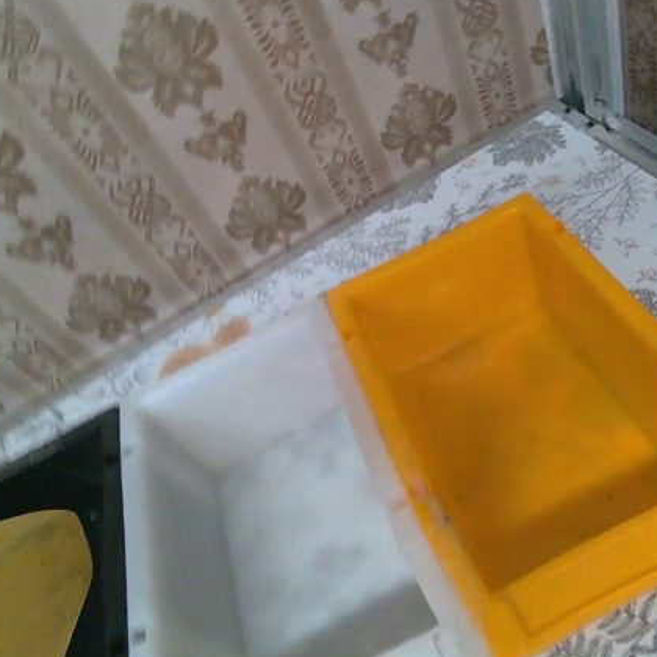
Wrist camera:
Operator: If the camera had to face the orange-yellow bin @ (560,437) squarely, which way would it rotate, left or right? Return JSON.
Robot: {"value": "right"}
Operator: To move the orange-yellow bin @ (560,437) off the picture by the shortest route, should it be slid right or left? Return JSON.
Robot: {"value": "right"}
